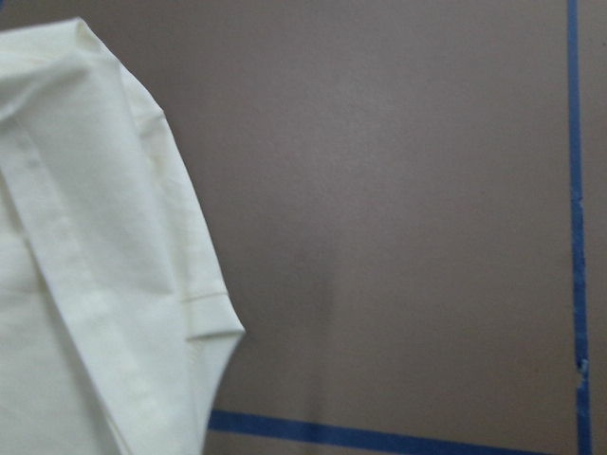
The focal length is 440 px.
Prompt: Which one's nearer, the surface at (x=209, y=116) or the surface at (x=31, y=259)?
Response: surface at (x=31, y=259)

Prompt: From the camera, how far is the surface at (x=70, y=197)? Answer in cm. No need to be exact. Leave out the unit.
Response: 23

Prompt: Distance of the surface at (x=565, y=287) from the lens? Answer in cm. No need to be exact. Leave out the unit.
Response: 29

Prompt: is the surface at (x=290, y=188) closer than 50 centimetres to the camera
Response: Yep.

Prompt: Please estimate how far the surface at (x=306, y=176) lies from the surface at (x=31, y=259). Answer in cm. No need to be exact. Leave out the unit.
Response: 16

Prompt: 10 centimetres — is the surface at (x=8, y=81) closer than that to the camera?
Response: Nope.

